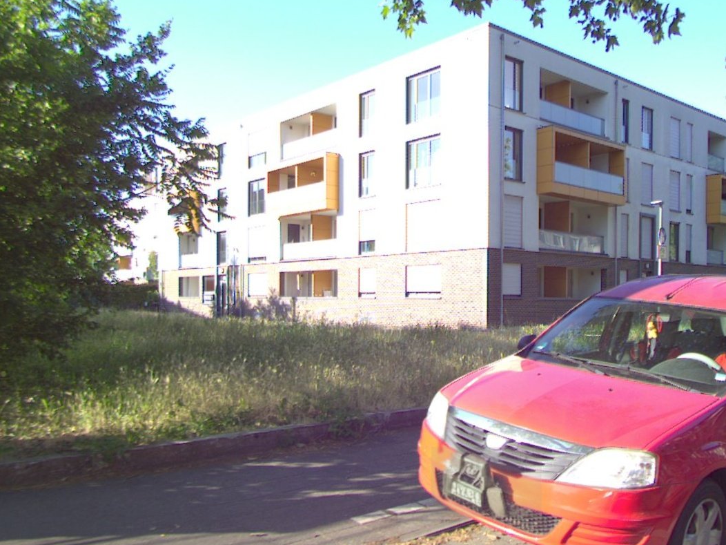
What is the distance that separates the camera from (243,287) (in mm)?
45296

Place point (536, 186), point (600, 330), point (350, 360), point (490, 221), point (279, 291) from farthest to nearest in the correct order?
point (279, 291)
point (536, 186)
point (490, 221)
point (350, 360)
point (600, 330)

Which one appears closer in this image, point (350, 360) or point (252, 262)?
point (350, 360)

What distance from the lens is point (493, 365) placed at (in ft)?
14.6

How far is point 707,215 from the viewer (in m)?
42.4

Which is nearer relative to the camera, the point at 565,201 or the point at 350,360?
the point at 350,360

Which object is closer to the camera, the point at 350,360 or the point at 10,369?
the point at 350,360

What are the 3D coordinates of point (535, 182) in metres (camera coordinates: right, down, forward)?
(7.89, -3.95, 31.29)

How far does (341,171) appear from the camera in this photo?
37196 mm

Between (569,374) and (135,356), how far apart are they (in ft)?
31.1

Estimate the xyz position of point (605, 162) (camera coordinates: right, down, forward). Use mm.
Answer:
(12567, -5460, 35563)

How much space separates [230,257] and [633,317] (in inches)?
1680

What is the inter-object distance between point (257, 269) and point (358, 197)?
10898 mm

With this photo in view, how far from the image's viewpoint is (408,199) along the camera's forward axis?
33145 millimetres

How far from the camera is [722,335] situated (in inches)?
227

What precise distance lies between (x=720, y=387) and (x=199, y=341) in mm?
9427

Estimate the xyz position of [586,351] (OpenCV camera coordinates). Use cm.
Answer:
(150, 51, 455)

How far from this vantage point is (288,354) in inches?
388

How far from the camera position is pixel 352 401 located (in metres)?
7.66

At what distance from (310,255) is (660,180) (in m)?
20.3

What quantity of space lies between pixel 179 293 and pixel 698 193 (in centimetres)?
3707

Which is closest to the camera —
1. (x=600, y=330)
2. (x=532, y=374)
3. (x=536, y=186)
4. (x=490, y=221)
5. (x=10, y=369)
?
(x=532, y=374)

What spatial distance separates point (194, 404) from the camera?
6991mm
